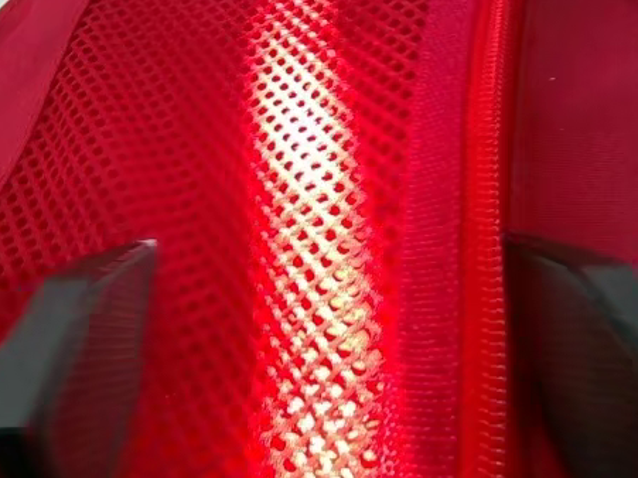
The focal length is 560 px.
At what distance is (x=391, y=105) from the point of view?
10.9cm

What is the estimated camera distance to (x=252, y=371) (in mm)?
91

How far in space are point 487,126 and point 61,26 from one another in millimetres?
119

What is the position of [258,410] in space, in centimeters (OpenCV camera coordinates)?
(-1.0, 2.7, 8.8)

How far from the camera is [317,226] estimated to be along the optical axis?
0.331 ft

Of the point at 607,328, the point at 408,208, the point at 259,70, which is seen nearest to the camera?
the point at 607,328

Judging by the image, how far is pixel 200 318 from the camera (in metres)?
0.098

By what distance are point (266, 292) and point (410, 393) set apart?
1.17 inches

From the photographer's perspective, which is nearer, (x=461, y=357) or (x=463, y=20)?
(x=461, y=357)

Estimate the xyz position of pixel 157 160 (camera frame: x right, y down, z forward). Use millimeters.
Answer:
(-35, -17, 117)

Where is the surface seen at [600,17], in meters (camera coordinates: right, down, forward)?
(0.063, -0.050, 0.126)

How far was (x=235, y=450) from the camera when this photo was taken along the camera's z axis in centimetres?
8.5

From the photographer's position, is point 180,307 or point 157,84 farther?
point 157,84

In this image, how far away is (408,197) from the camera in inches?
3.85

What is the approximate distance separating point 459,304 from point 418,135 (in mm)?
34

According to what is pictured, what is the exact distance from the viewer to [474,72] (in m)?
0.106

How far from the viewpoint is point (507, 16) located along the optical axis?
11.3 centimetres

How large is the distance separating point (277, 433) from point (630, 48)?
0.357 feet

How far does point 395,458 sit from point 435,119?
0.193ft

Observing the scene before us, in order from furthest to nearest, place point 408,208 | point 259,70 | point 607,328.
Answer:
point 259,70 → point 408,208 → point 607,328

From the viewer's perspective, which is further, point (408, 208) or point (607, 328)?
point (408, 208)

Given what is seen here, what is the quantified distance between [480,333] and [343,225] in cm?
3.0

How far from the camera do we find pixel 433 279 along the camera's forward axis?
0.290 ft
